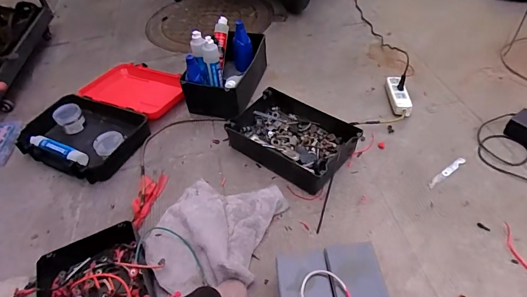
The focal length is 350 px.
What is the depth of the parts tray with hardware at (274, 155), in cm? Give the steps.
Opposite edges: (247, 108), (342, 165)
Real size ≈ 32.6 cm
Size in pixels = √((342 − 247)² + (165 − 108)²) = 111 px
Distance from the camera = focal length × real size / size in pixels = 350 × 32.6 / 111 = 102.8 cm
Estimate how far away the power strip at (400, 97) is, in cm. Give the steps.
Opposite edges: (391, 76), (405, 116)
Real size ≈ 13.7 cm
Size in pixels = √((405 − 391)² + (116 − 76)²) = 42 px
Distance from the camera = focal length × real size / size in pixels = 350 × 13.7 / 42 = 114.2 cm
